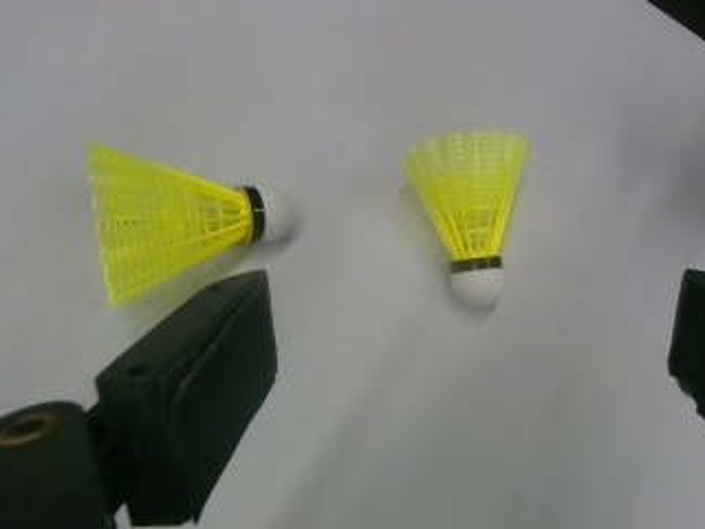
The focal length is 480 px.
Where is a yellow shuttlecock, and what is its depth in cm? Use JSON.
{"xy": [170, 217], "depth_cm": 18.5}
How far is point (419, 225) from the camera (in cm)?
26.0
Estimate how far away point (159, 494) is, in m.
0.06
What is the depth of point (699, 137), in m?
0.35
